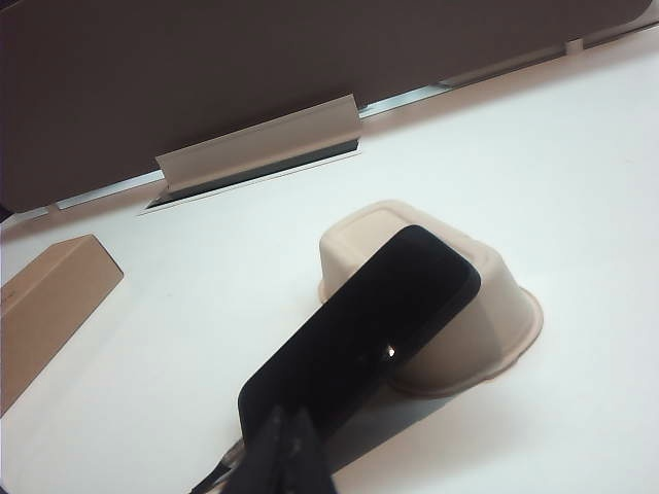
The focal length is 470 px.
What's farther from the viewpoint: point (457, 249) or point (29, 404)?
Point (29, 404).
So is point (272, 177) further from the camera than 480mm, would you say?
Yes.
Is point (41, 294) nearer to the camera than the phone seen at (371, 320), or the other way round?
The phone seen at (371, 320).
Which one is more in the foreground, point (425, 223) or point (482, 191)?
Point (425, 223).
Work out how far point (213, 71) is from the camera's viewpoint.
759mm.
